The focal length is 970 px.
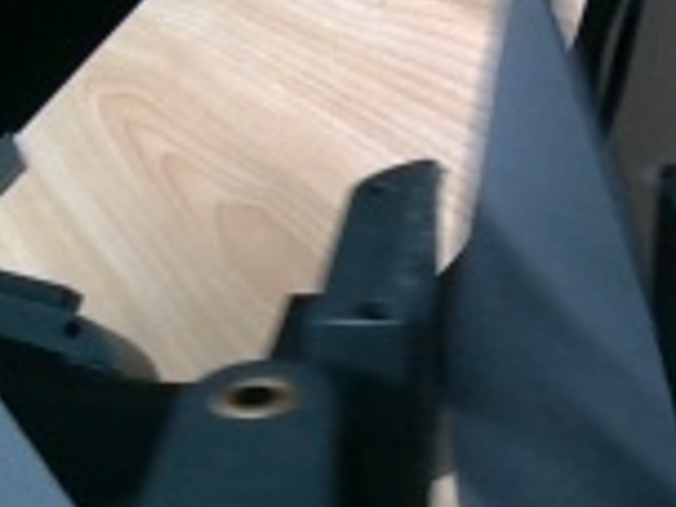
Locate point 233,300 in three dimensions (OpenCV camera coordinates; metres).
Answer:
(-0.035, 0.016, 0.348)

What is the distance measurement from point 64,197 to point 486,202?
39.9cm

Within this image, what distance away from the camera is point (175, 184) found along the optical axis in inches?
16.26

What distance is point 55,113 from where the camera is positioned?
0.520 meters

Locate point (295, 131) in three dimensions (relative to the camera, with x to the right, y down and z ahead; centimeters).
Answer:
(-1.5, -4.8, 38.3)

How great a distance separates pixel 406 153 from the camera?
33.4 cm

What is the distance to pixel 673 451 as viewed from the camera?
8.3cm

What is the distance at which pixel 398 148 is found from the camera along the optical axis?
338mm

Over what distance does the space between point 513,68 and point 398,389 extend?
0.104 feet

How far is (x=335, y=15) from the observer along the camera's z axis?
1.344 feet

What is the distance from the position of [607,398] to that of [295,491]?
33 mm

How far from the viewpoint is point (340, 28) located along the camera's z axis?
1.321 ft

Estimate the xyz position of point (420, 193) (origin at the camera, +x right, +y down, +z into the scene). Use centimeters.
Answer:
(0.9, -0.7, 10.8)

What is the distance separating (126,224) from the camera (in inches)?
16.53

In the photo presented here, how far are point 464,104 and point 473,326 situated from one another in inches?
9.76

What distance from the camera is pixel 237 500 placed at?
0.064 metres

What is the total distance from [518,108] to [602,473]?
3.4 centimetres
